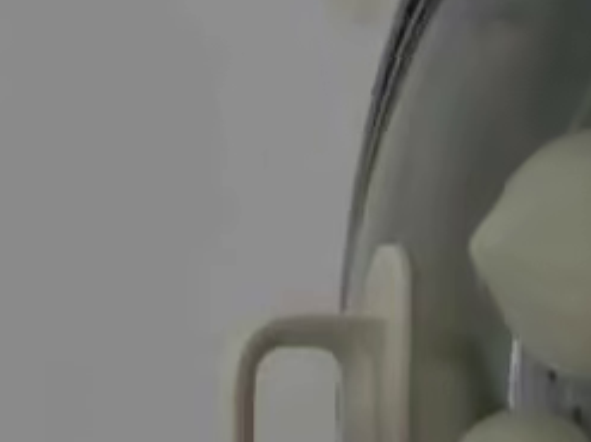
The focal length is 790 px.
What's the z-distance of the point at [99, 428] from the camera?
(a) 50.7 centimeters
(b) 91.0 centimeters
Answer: a
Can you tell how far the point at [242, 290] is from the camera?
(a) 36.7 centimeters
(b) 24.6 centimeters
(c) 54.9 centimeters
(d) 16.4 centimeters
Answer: c
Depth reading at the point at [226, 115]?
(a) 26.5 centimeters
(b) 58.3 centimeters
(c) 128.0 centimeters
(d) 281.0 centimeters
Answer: b
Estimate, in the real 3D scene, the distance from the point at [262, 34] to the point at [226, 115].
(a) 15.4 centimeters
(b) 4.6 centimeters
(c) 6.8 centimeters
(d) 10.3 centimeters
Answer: c
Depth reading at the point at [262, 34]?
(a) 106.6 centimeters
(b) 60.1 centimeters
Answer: b
